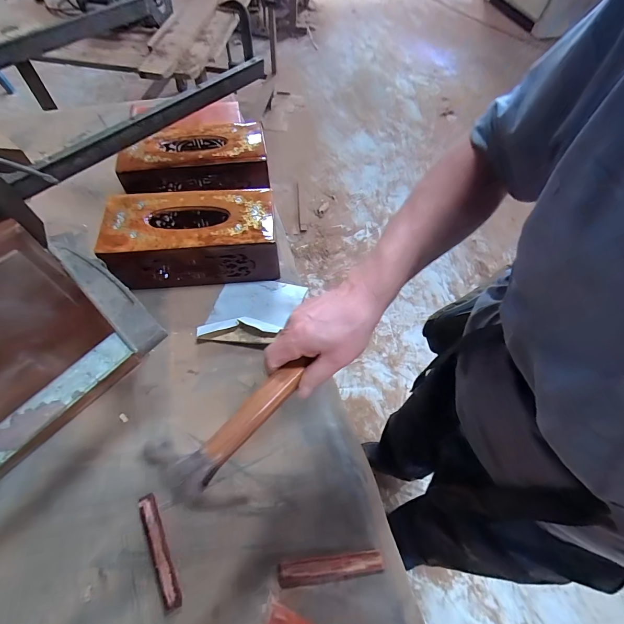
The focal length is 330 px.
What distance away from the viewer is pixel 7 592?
358 millimetres

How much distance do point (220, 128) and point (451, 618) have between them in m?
1.428

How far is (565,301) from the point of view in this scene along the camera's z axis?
216mm

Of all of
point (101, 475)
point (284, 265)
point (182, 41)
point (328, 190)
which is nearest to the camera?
point (101, 475)

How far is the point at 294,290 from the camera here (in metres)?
0.549

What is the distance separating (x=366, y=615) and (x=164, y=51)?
1.366 meters

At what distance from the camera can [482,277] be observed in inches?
61.43

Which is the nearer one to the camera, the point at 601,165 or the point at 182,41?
the point at 601,165

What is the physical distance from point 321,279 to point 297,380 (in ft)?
4.120

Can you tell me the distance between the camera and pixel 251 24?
213.5 centimetres

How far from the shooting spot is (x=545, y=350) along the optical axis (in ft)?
0.784

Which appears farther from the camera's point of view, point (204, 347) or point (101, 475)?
point (204, 347)

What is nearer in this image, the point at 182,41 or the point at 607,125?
the point at 607,125

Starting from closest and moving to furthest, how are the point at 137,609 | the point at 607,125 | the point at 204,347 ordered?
the point at 607,125
the point at 137,609
the point at 204,347

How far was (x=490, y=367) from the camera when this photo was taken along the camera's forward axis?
13.19 inches

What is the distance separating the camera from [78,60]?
987mm

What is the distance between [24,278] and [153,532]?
30.7 cm

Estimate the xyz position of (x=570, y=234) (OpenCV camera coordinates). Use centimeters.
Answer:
(16.6, -4.9, 21.2)

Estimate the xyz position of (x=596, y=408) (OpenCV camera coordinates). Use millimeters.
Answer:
(174, 59, 203)

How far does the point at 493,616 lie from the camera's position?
0.972 m

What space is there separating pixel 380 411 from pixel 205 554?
98.0cm

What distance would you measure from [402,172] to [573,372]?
2086mm

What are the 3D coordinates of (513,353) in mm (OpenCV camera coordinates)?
(173, 36, 284)
